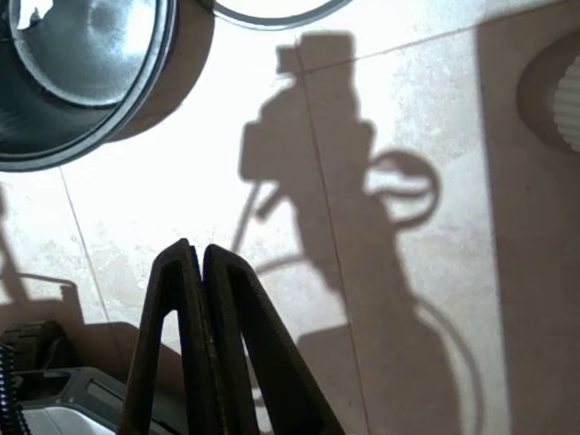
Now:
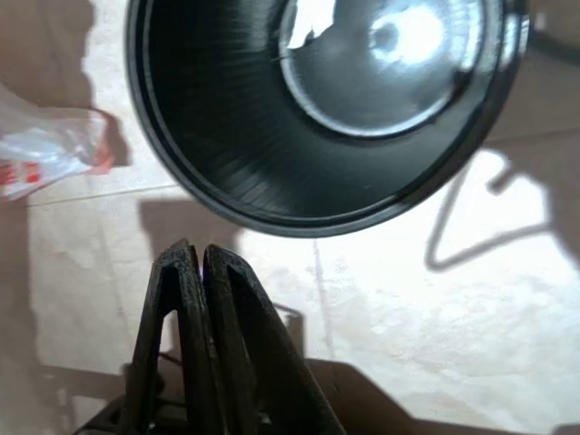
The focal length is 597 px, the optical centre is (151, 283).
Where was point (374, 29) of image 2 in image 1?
[91, 9]
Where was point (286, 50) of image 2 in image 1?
[16, 31]
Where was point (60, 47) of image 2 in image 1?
out of view
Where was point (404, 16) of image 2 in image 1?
out of view
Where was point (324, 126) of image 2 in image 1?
[62, 99]
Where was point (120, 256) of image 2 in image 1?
out of view
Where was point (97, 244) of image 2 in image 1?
out of view
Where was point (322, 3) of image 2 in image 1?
out of view
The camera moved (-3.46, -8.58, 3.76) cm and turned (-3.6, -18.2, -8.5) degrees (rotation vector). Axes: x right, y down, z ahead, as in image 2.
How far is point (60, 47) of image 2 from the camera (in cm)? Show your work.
Same point in image 1: out of view, so can't triangulate
Depth by eye ≈ 78.2 cm
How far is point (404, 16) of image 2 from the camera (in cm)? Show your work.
Same point in image 1: out of view, so can't triangulate
Depth by eye ≈ 57.1 cm
